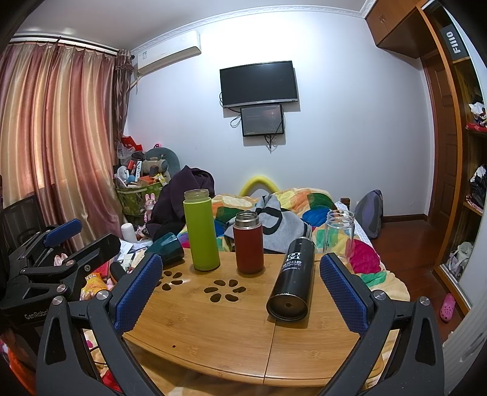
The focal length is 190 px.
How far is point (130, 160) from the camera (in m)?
1.935
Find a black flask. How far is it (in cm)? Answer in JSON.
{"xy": [292, 280], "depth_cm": 26.2}
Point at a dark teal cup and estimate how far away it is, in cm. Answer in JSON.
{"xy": [167, 247], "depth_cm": 42.8}
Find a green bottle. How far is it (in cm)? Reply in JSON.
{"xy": [201, 230], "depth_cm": 39.2}
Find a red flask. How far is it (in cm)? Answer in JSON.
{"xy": [248, 242], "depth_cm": 37.2}
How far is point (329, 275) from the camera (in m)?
0.100
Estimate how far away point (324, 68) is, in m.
1.400
